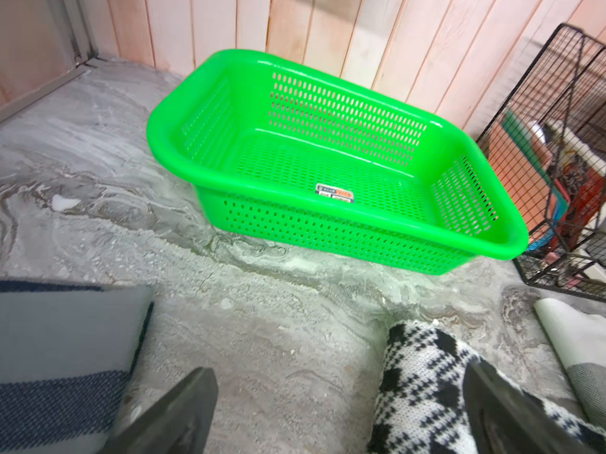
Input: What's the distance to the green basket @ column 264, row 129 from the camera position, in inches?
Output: About 15.7 in.
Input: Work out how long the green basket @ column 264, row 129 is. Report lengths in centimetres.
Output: About 36.3 cm.
